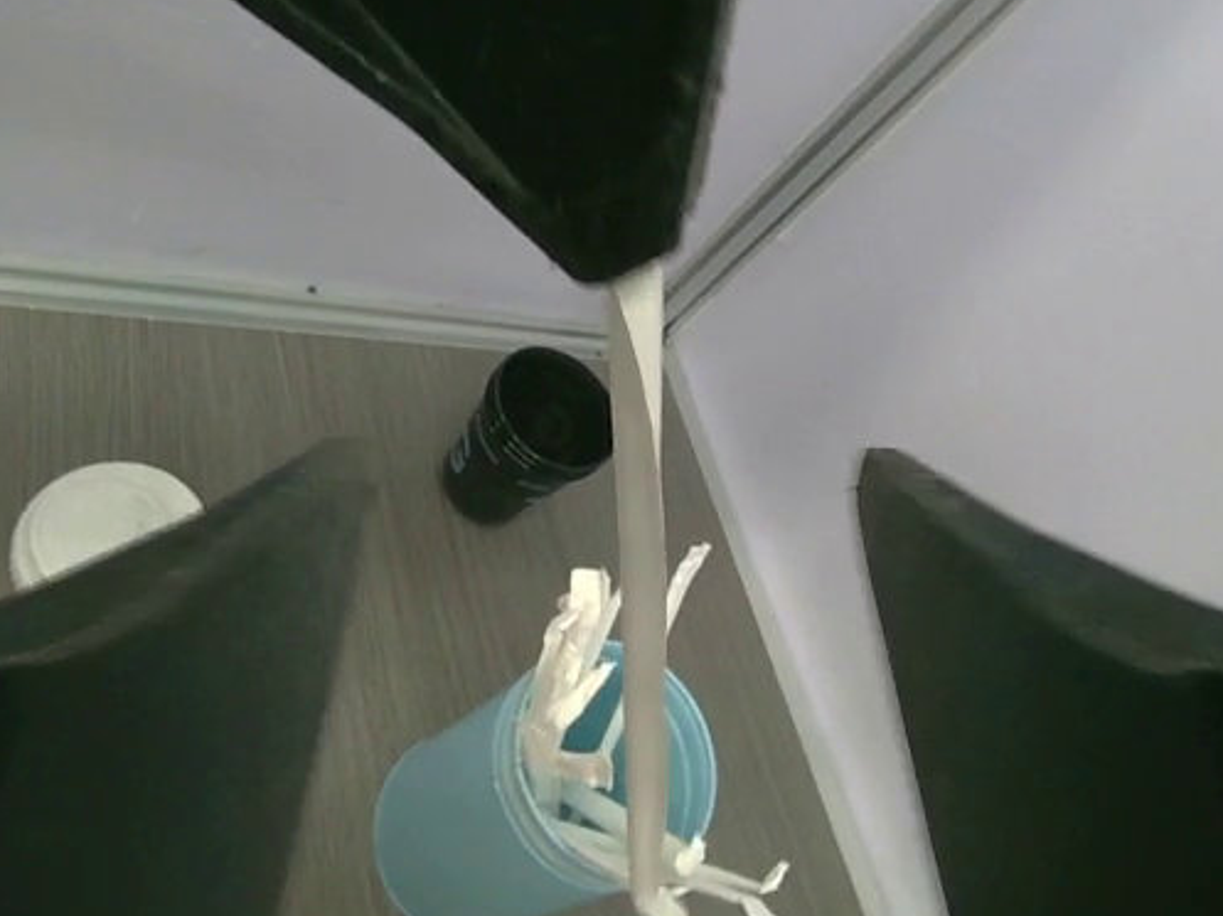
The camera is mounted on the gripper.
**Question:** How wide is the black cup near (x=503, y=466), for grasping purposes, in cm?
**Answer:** 7.0 cm

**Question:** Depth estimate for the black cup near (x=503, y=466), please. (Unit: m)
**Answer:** 0.583 m

